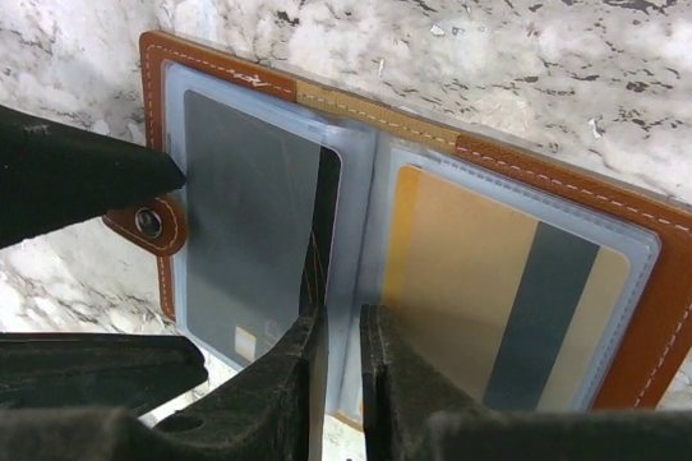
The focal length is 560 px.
| the card holder at [690, 266] L/R of the fingertips | right |
| lens-to-card holder at [690, 266] distance | 4.0 inches |
